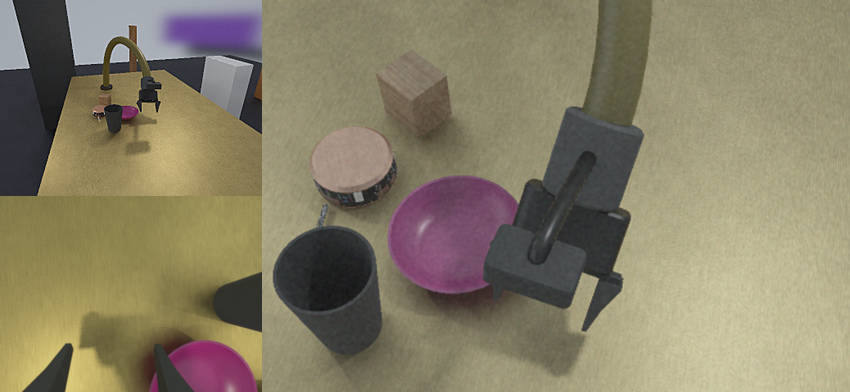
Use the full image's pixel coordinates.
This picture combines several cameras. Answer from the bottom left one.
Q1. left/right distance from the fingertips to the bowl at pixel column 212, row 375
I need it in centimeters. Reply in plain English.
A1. The horizontal offset in the image from the tool tip to the bowl at pixel column 212, row 375 is 13.1cm to the right.

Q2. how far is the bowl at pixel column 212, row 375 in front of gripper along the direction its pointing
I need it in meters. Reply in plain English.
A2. Along the tool axis, the bowl at pixel column 212, row 375 sits beyond the tool tip by 0.007m.

